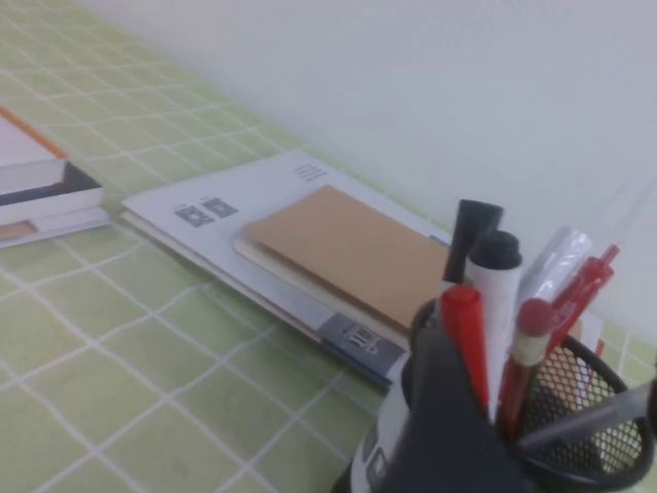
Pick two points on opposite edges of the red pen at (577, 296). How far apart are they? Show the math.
Actual size ≈ 1.1 cm
Edges: (565, 287), (588, 304)
Apparent size = √((588 − 565)² + (304 − 287)²) = 29 px
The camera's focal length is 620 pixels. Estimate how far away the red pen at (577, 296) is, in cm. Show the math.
Depth = focal length × actual size ÷ apparent size = 620 × 1.1 ÷ 29 = 23.5 cm
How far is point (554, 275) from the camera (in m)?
0.243
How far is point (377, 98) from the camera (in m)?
0.567
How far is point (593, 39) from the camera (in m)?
0.462
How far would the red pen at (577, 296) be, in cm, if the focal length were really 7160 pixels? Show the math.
Depth = focal length × actual size ÷ apparent size = 7160 × 1.1 ÷ 29 = 271.6 cm
